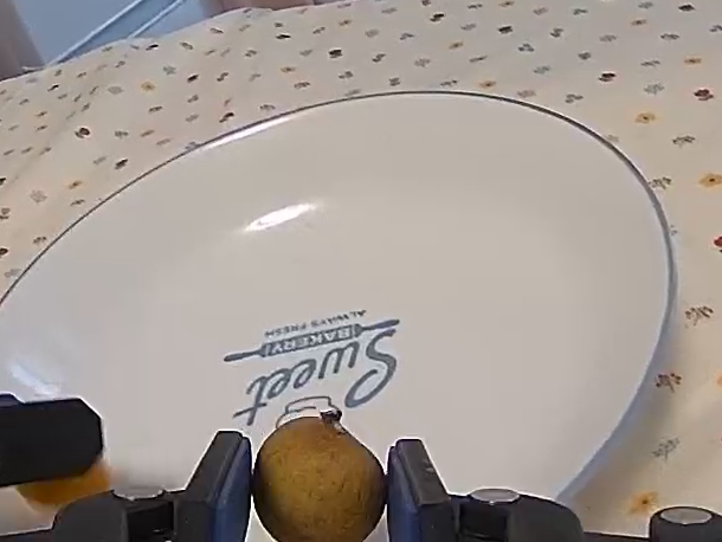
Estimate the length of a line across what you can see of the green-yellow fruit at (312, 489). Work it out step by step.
Physical size ≈ 1.9 cm
Endpoints: (266, 528), (364, 447)
Apparent size = √((364 - 266)² + (528 - 447)²) = 127 px
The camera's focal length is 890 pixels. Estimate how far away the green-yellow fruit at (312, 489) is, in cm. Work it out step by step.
Depth = focal length · physical size / apparent size = 890 · 1.9 / 127 = 13.3 cm
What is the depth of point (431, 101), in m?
0.294
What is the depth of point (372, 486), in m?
0.127
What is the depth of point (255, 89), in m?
0.435
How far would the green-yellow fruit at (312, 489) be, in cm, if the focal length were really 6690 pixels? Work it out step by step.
Depth = focal length · physical size / apparent size = 6690 · 1.9 / 127 = 100.1 cm
